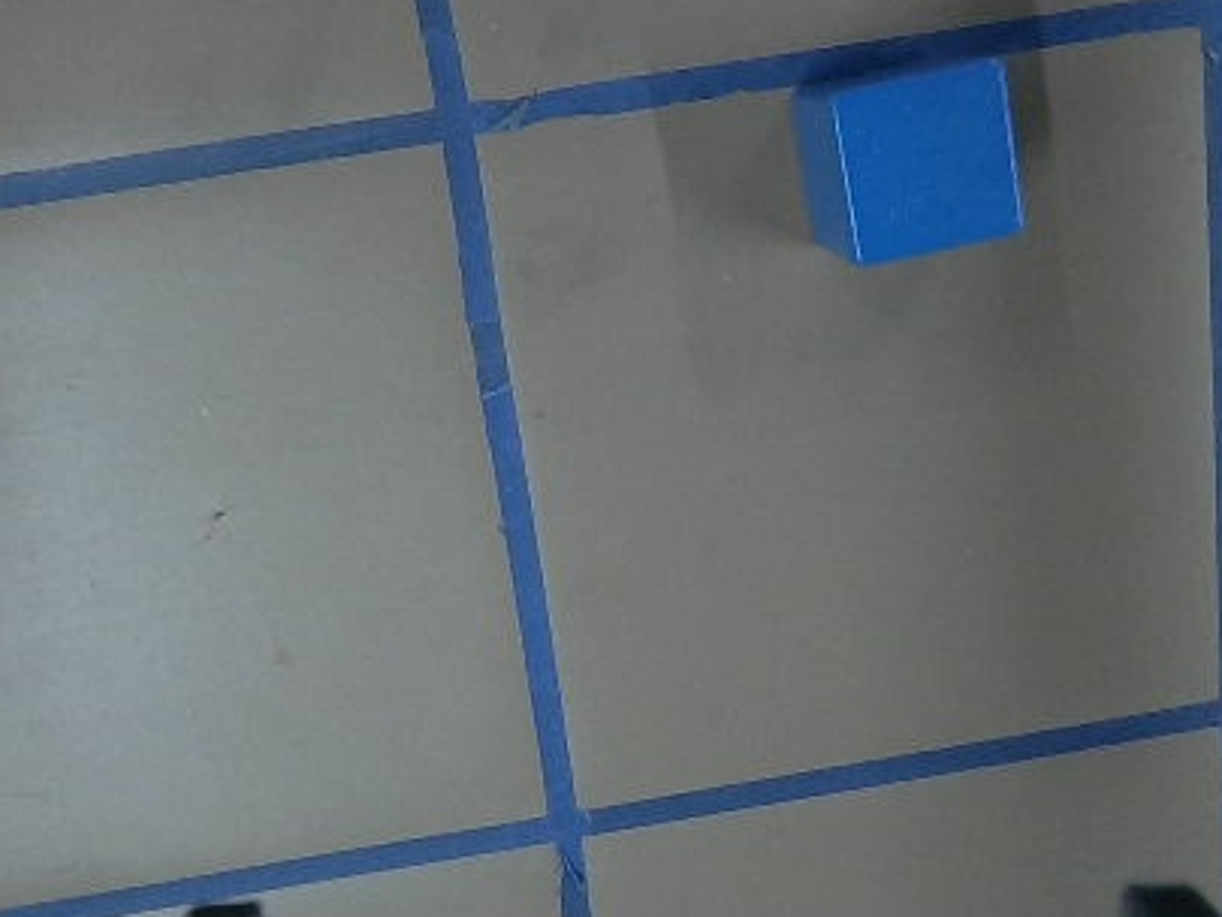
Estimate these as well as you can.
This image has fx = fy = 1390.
How broad is the blue block @ 912,149 (millimetres)? Return JSON. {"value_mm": 61}
distance from camera to the blue block @ 912,149 (millimetres)? Return JSON. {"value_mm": 382}
